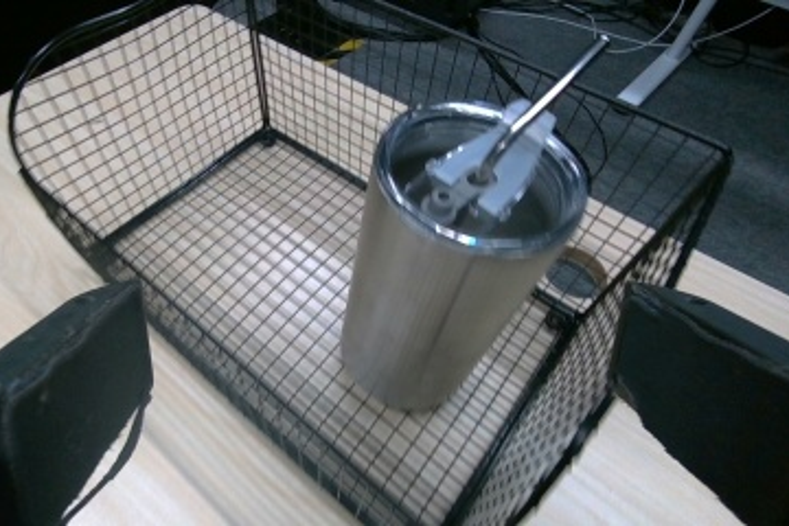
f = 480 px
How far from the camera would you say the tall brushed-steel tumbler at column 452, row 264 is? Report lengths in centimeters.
17.8
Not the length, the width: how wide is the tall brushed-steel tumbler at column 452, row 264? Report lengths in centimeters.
7.6
